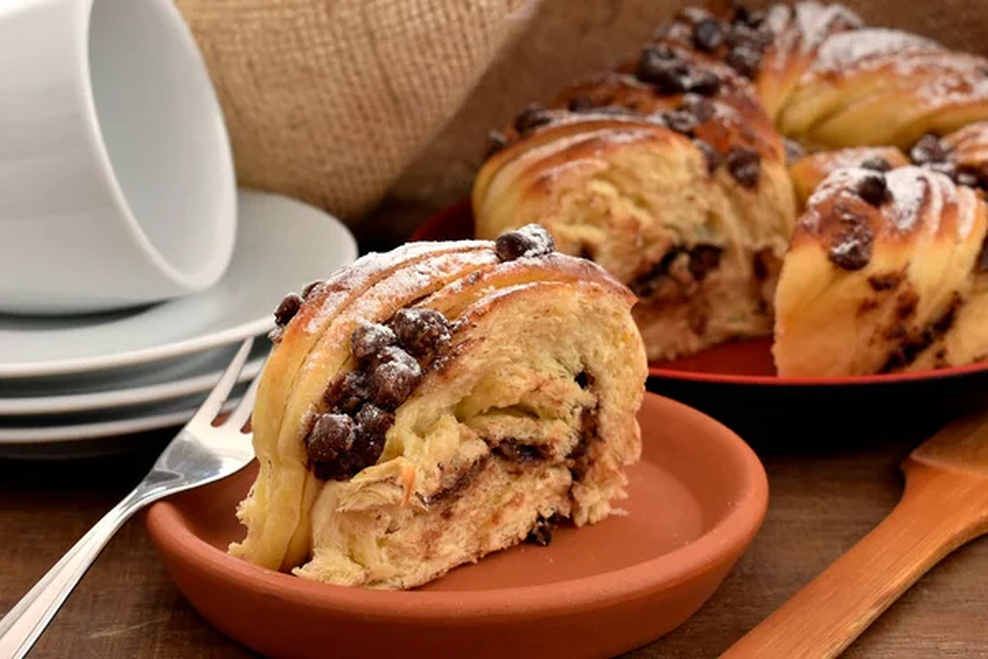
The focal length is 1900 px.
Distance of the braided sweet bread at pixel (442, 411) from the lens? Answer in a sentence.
The depth of the braided sweet bread at pixel (442, 411) is 43.5 centimetres.

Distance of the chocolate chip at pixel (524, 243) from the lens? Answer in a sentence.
The depth of the chocolate chip at pixel (524, 243) is 44.4 centimetres.

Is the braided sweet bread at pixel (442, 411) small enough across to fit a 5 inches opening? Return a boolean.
true

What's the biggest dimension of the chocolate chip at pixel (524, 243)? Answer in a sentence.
Measured end to end, the chocolate chip at pixel (524, 243) is approximately 1.4 centimetres.

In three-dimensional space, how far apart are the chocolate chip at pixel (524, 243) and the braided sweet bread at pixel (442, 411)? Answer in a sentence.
distance from the chocolate chip at pixel (524, 243) to the braided sweet bread at pixel (442, 411) is roughly 4.4 centimetres

